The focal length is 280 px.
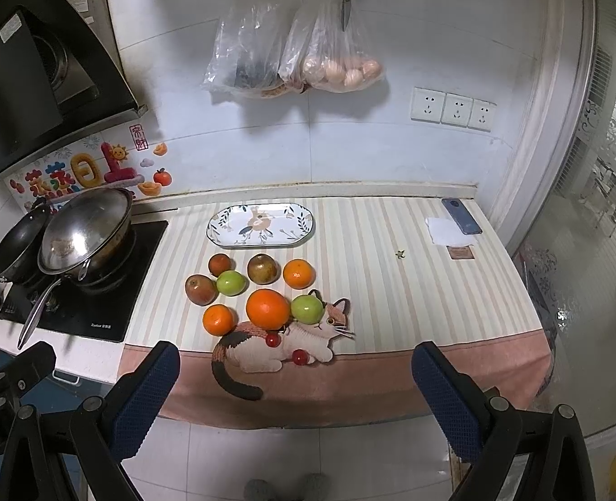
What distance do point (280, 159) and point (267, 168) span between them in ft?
0.163

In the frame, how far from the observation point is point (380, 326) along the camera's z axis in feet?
1.758

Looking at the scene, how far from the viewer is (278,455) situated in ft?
3.113

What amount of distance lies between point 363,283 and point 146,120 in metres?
0.700

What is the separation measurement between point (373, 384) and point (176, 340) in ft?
1.319

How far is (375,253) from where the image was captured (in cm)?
67.1

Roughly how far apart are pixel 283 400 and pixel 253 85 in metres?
0.602

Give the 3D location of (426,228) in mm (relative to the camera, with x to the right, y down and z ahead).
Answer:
(331, -63, 729)

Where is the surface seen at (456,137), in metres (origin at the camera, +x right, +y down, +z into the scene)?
(0.431, -0.329, 0.680)

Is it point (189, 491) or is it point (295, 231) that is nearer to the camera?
point (295, 231)

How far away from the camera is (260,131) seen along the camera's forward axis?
2.210 feet

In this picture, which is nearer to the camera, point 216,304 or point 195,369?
point 195,369

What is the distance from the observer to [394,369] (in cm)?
47.3

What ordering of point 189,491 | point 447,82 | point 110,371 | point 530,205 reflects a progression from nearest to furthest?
point 110,371, point 447,82, point 530,205, point 189,491

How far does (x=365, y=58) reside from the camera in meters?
0.480

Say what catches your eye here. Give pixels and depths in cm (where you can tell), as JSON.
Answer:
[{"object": "glass partition", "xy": [604, 245]}, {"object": "cat-shaped mat", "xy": [284, 350], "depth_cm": 50.8}, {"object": "phone", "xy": [461, 216], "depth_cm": 75.6}, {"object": "empty oval patterned plate", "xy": [260, 225], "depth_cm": 73.8}]

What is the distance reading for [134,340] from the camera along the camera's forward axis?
51.2 cm

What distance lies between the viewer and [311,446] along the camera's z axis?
97.8 centimetres
